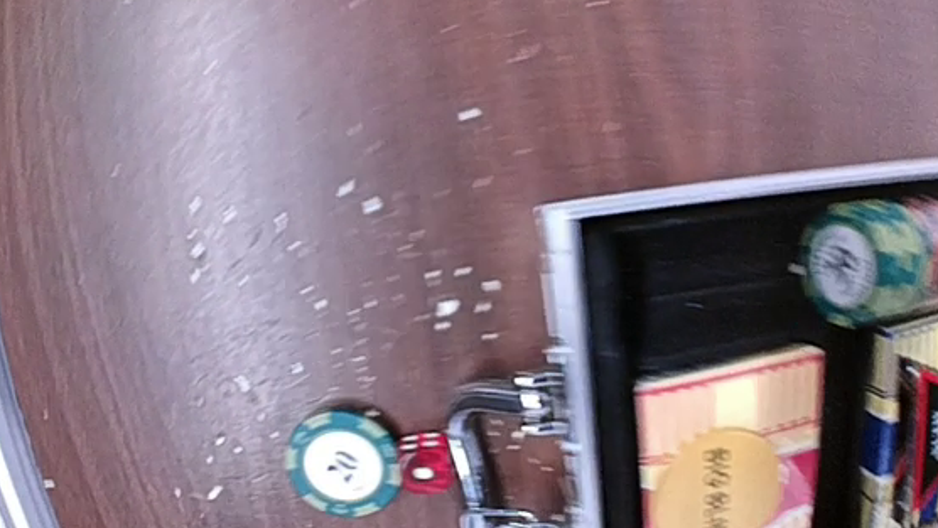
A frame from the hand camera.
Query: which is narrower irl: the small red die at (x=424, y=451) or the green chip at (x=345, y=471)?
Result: The small red die.
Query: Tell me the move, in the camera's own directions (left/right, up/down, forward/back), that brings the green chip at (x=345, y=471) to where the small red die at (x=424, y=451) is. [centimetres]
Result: Right 2.7 cm / up 0.9 cm / back 0.2 cm.
